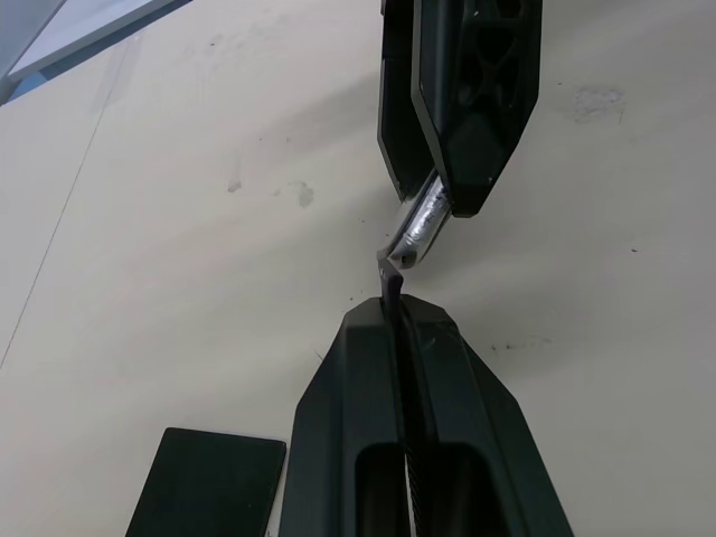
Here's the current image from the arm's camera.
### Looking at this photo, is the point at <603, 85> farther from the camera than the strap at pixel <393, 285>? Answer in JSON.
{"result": true}

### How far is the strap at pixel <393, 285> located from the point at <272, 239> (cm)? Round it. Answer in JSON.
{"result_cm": 14}

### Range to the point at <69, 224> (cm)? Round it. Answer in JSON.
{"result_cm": 32}

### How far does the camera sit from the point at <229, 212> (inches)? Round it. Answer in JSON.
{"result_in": 10}

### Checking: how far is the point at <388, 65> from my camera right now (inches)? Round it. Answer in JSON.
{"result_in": 5}

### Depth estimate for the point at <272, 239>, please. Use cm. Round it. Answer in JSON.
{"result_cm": 22}

